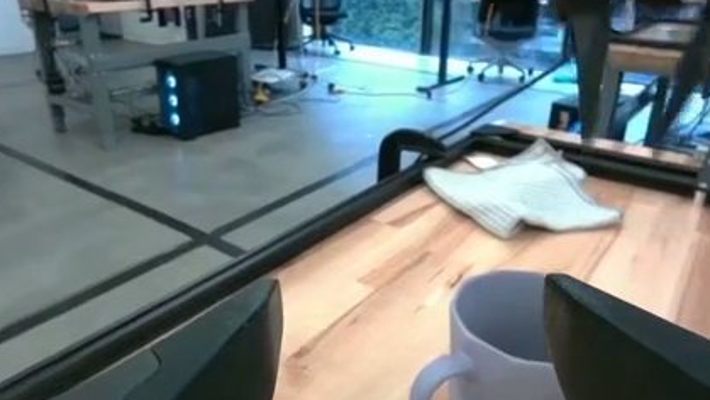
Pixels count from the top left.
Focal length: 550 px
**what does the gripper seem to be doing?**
reaching for the mug, it looks like

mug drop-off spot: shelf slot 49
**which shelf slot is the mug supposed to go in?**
the mug should go in shelf slot 49.

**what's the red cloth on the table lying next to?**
the cloth is actually whitish, not red; it's by the table's black edge

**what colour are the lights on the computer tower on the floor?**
the lights on the computer tower are light blue.

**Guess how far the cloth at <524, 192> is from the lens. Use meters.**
0.7 m

